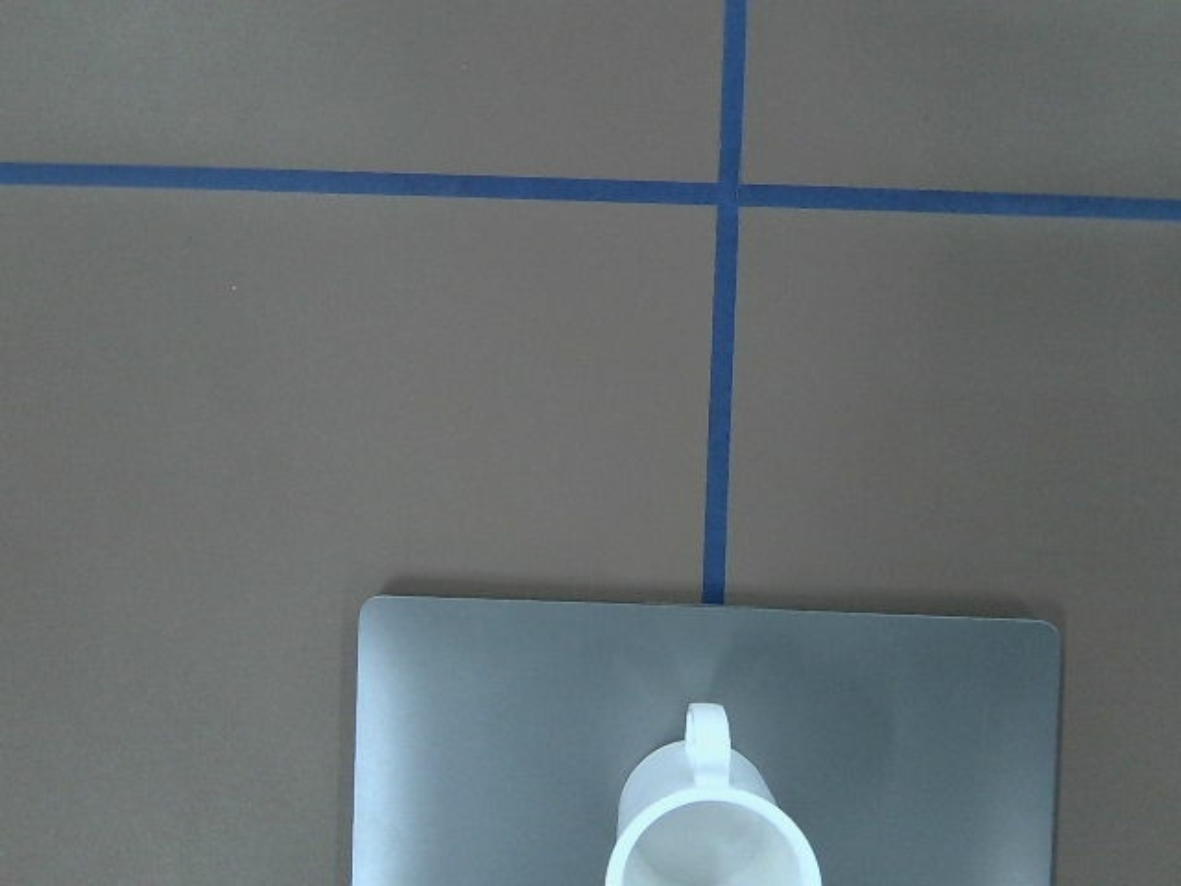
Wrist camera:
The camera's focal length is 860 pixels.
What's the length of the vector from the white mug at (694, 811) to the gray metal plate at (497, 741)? 8.9 cm
